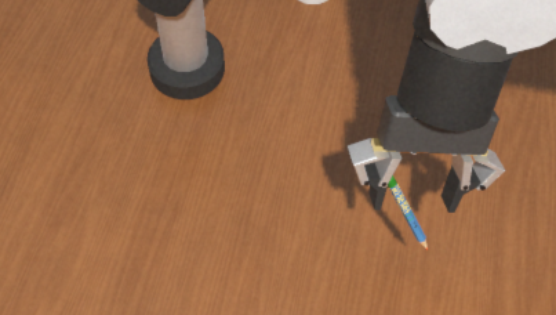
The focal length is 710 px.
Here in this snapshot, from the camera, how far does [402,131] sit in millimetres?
575

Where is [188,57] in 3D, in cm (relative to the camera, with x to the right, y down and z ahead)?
(-11.0, -12.2, 85.5)

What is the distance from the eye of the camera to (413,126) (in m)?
0.573

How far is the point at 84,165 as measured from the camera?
2.789 ft

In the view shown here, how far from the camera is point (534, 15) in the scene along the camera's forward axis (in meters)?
0.478

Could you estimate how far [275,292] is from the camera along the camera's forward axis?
78.1 cm

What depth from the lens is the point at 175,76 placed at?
87.6 cm

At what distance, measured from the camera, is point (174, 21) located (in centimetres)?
79.5

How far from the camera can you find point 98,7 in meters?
0.977

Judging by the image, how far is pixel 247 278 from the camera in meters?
0.787
